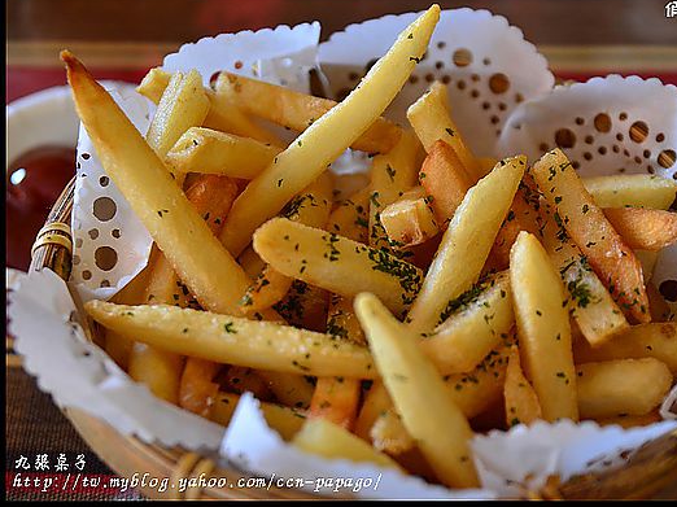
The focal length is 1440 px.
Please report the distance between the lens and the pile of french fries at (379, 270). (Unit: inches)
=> 14.3 inches.
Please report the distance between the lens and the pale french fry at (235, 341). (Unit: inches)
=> 13.5 inches.
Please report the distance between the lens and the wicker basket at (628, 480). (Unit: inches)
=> 12.9 inches.
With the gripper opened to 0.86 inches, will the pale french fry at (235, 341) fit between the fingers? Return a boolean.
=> True
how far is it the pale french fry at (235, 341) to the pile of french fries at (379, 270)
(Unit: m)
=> 0.043 meters.
